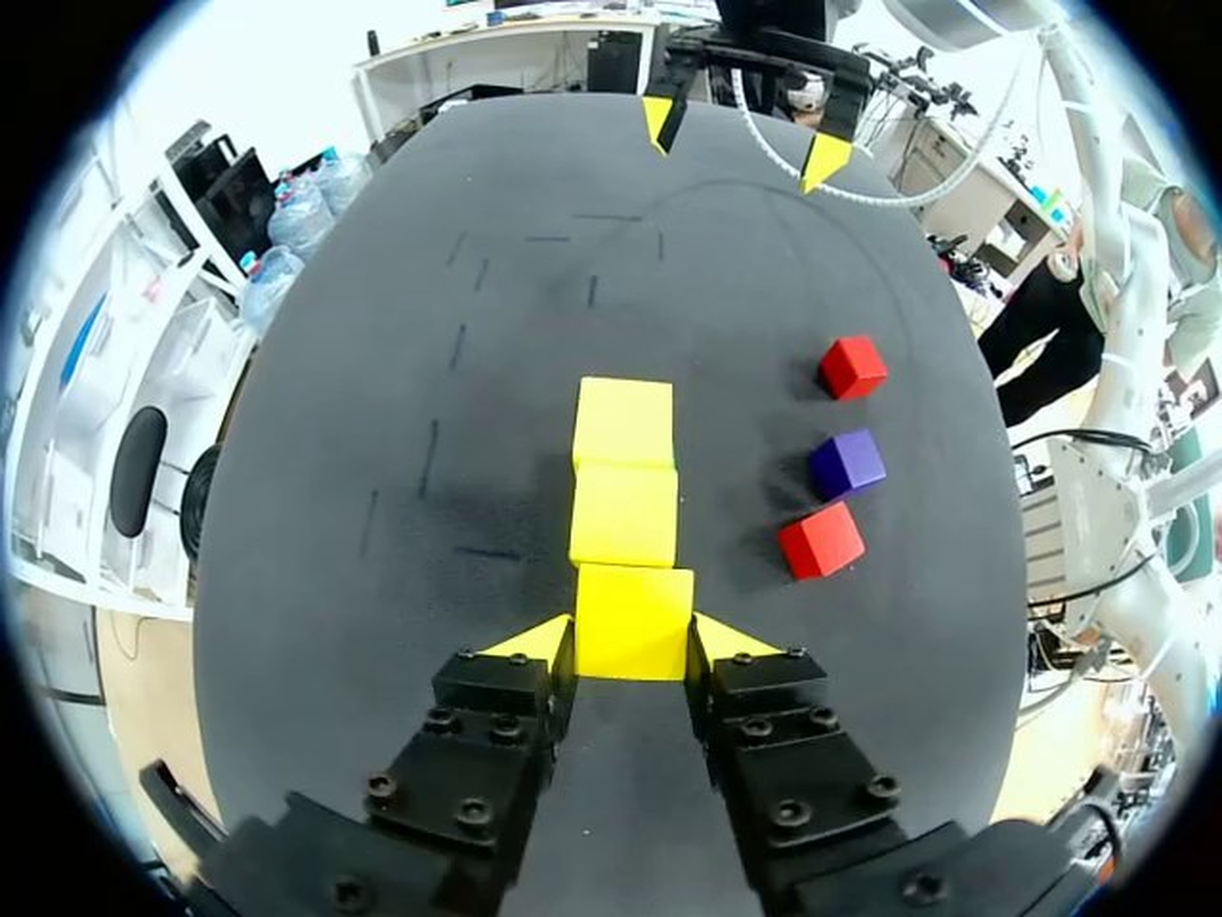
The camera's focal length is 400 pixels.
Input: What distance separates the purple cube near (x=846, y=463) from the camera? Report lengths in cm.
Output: 19 centimeters
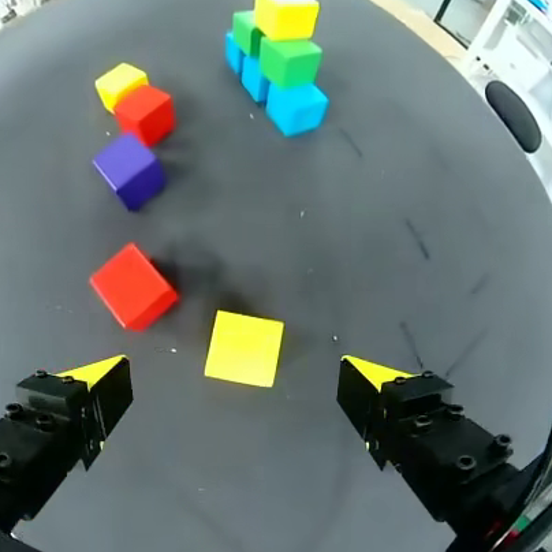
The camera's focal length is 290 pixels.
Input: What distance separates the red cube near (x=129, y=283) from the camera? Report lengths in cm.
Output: 13 centimeters
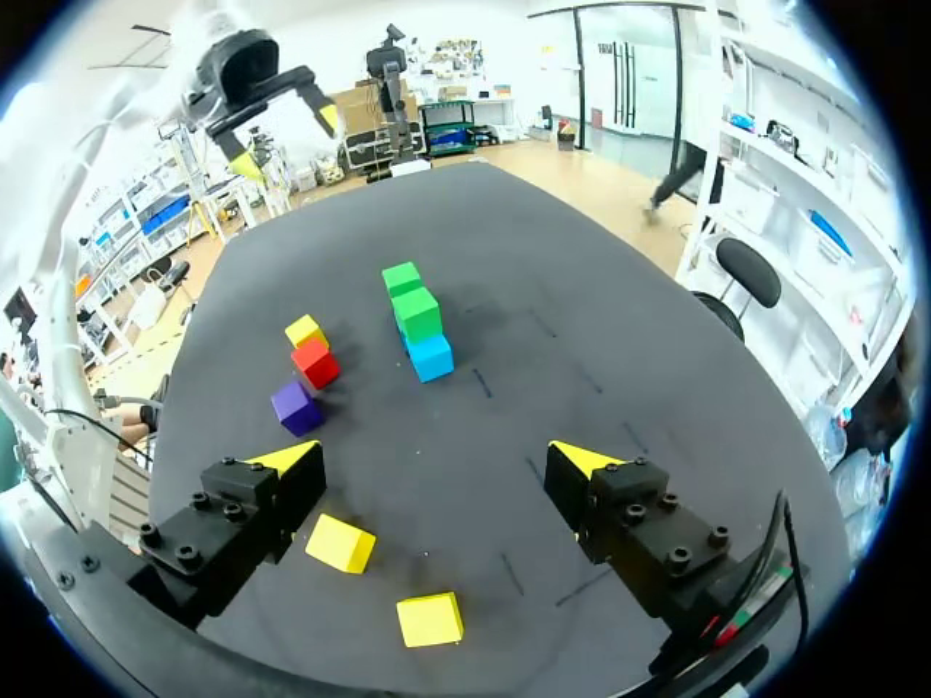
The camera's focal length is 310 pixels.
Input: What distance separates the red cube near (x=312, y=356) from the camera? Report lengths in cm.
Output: 25 centimeters
